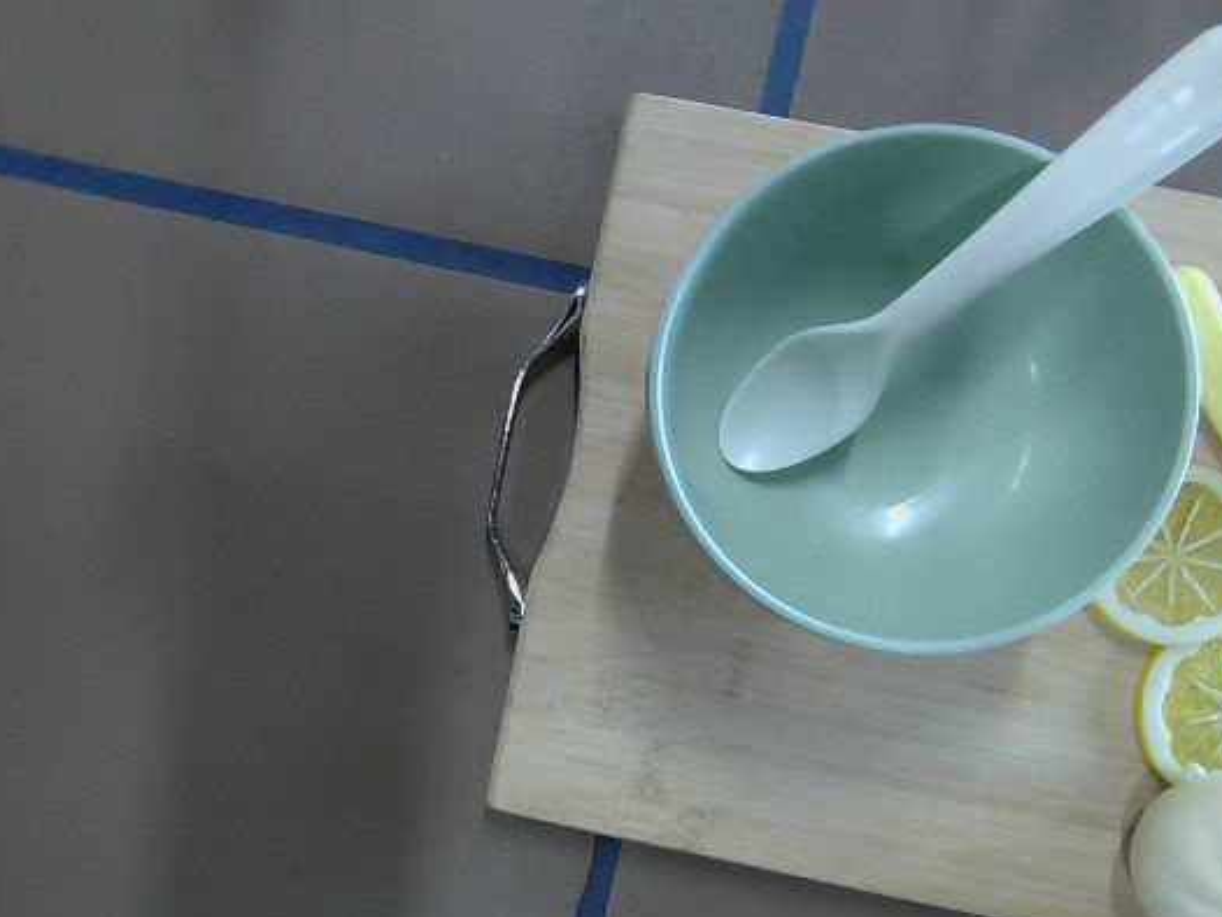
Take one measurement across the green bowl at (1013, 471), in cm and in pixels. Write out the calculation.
Actual size ≈ 13.6 cm
Edges: (708, 235), (1139, 549)
Size in pixels = √((1139 − 708)² + (549 − 235)²) = 533 px
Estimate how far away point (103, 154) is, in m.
0.369
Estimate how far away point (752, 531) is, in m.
0.314
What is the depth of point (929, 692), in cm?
35.1
